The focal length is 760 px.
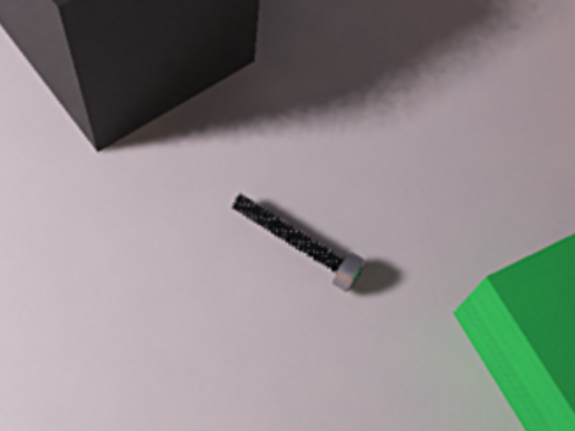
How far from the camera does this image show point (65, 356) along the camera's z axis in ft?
0.578

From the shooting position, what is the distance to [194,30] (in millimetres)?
187

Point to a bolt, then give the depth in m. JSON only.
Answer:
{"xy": [303, 243], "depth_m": 0.187}

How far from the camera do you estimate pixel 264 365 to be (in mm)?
180

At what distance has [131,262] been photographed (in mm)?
188

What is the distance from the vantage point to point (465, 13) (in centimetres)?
23.3

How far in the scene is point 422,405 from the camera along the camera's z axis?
0.179 m

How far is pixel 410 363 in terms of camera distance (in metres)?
0.183
